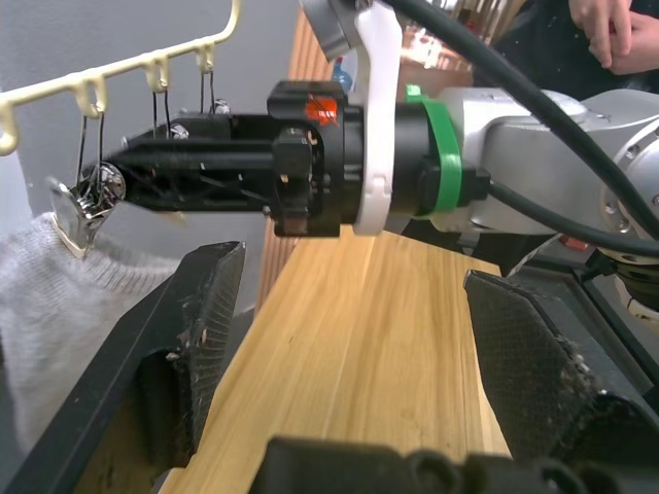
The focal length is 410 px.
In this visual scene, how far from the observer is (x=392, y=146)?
5.50 inches

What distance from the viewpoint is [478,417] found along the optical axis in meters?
0.297

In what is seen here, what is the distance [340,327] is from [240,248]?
272mm

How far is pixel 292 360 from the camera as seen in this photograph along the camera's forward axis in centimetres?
31.8

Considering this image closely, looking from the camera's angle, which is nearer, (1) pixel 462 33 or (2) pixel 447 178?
(1) pixel 462 33

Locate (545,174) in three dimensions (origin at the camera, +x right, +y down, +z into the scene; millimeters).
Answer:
(82, -27, 152)

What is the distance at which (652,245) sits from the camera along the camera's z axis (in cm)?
14.3

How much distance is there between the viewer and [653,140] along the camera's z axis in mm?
142

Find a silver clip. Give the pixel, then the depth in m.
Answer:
(89, 202), 0.133 m

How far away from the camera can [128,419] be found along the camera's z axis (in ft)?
0.187

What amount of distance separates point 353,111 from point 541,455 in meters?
0.111

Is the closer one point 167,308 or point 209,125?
point 167,308

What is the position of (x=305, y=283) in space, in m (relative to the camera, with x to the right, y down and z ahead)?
(-0.025, 0.039, 0.401)

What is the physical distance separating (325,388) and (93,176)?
0.227 m

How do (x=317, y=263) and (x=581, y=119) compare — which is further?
(x=317, y=263)

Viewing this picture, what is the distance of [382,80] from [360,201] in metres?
0.041

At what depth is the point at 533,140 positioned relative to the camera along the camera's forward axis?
5.85 inches

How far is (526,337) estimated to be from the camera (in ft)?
0.247
